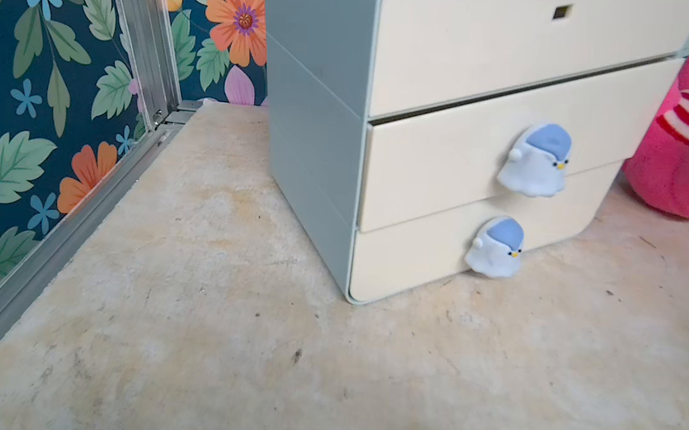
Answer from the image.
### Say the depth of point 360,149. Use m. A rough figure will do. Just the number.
0.19

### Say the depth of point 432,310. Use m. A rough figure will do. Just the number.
0.25

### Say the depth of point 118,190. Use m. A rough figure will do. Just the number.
0.35

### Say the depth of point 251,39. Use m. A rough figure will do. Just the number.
0.45

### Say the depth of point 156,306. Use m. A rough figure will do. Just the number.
0.24

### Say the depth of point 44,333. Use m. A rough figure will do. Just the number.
0.22

